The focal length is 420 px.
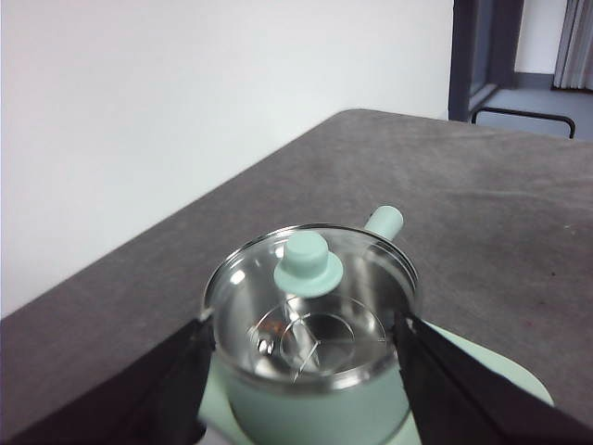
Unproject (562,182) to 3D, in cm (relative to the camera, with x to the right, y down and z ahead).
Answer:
(39.0, -6.2, 63.7)

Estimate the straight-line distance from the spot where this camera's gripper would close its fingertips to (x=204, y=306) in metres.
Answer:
0.199

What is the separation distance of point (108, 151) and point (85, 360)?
0.278m

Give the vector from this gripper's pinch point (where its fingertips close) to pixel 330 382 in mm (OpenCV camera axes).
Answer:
(15, 64, 126)

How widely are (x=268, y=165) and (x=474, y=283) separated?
0.443m

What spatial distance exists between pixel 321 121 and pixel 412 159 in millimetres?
274

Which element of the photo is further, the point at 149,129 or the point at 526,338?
the point at 149,129

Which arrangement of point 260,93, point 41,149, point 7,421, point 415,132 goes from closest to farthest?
point 7,421 → point 41,149 → point 260,93 → point 415,132

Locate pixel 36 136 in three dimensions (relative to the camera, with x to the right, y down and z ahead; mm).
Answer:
(-320, -104, 508)

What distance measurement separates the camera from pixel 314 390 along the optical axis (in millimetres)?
249

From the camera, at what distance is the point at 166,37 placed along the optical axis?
59.8 centimetres

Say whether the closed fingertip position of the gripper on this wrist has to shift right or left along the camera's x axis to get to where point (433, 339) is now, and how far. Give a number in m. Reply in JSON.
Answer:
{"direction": "right", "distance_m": 0.029}

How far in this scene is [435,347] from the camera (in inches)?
3.75

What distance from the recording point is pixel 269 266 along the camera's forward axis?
35.9 cm

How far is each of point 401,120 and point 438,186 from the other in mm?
279

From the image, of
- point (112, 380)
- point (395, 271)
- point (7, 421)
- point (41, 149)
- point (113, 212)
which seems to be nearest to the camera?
point (112, 380)

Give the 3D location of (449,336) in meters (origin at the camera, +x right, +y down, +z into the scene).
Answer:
(0.127, 0.099, 0.366)

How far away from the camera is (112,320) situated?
20.11 inches

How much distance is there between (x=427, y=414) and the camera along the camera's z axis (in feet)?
0.316

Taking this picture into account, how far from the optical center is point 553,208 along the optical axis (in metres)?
0.588

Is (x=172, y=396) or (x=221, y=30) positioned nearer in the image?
(x=172, y=396)

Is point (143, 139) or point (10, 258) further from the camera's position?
point (143, 139)

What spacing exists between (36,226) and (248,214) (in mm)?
283

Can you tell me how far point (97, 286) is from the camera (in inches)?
22.32

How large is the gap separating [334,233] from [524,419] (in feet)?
0.974

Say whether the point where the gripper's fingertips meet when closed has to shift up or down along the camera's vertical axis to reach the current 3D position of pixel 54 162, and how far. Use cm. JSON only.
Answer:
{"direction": "up", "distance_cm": 10.6}

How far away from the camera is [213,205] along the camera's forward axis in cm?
70.2
